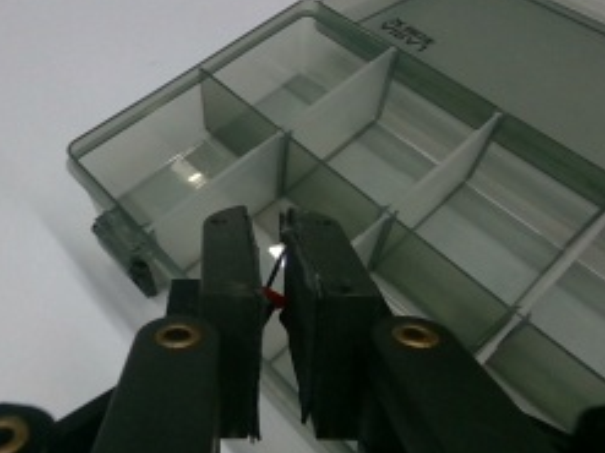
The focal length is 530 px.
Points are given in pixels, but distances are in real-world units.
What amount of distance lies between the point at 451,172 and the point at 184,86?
10.7 cm

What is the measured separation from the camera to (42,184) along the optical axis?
22.1 centimetres

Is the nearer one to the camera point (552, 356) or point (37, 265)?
point (552, 356)

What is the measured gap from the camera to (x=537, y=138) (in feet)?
0.657

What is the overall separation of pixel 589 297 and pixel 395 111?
0.105 m

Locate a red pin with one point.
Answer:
(273, 292)

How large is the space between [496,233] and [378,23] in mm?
117

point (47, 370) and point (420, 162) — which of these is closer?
point (47, 370)

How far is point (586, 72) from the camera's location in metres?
0.275

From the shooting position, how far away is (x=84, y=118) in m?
0.244

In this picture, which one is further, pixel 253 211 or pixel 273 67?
pixel 273 67

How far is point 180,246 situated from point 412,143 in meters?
0.118

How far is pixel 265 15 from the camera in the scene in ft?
0.956

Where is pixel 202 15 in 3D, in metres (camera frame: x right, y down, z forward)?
(-0.056, -0.117, 0.288)

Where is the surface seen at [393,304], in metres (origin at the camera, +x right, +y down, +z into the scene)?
(0.032, 0.029, 0.204)

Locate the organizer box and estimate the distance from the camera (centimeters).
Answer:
[486,172], 23.9 centimeters

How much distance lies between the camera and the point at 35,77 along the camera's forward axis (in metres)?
0.256

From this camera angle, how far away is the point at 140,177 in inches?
8.77

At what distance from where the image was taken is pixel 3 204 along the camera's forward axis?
215mm
